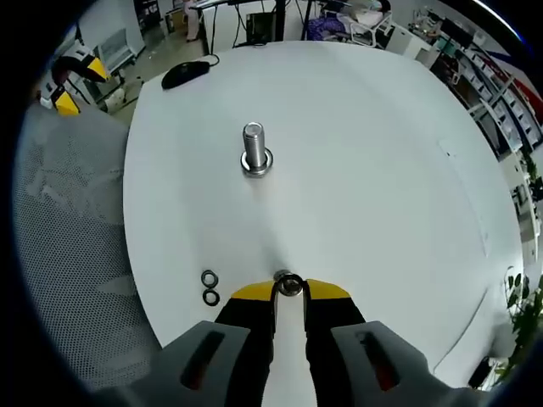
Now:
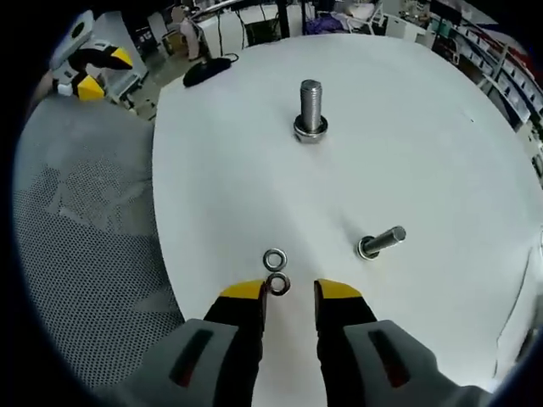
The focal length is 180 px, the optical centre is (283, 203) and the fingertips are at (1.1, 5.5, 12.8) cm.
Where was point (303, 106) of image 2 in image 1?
[247, 147]
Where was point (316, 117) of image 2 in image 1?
[259, 156]
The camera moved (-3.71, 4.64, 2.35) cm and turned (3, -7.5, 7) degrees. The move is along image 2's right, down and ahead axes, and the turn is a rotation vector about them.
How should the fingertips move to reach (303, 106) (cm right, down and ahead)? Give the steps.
Same point in image 1: (247, 147)
Lens distortion: too large to triangulate
Depth ≈ 14.8 cm
Right of the camera ≈ 1.8 cm
Down from the camera ≈ -8.9 cm
From the fingertips = (right, down, depth) - fingertips = (1.8, -8.9, 14.8) - (1.1, 5.5, 12.8) = (0.7, -14.4, 2.0) cm
Between the fingers? no
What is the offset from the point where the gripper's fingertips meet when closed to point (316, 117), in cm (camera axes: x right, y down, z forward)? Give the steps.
Same point in image 1: (259, 156)
Lens distortion: too large to triangulate
Depth ≈ 15.7 cm
Right of the camera ≈ 3.1 cm
Down from the camera ≈ -8.2 cm
From the fingertips = (right, down, depth) - fingertips = (3.1, -8.2, 15.7) - (1.1, 5.5, 12.8) = (2.0, -13.7, 2.9) cm
Between the fingers? no
